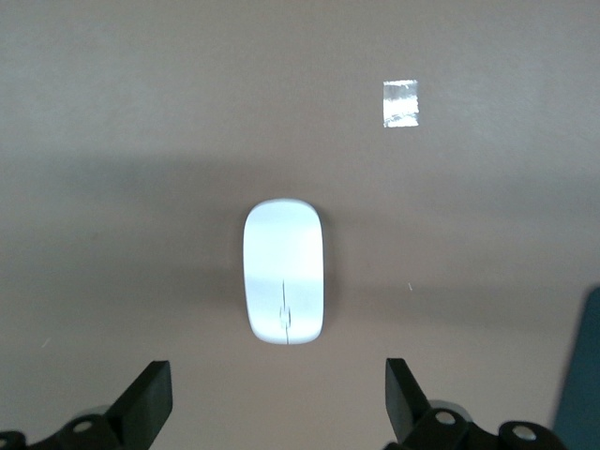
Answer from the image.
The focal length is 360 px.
- depth of the spot at (233, 191)
Use centimetres. Round it.
= 27
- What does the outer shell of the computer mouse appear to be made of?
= Smooth, glossy plastic
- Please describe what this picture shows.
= A white computer mouse rests on a plain greyish-brown surface near a small shiny silver patch, with two black gripper fingers at the lower edge and part of a dark teal object at the right.
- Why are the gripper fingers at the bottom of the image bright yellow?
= The gripper fingers are not yellow; they are black.
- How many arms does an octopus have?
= An octopus has eight arms.
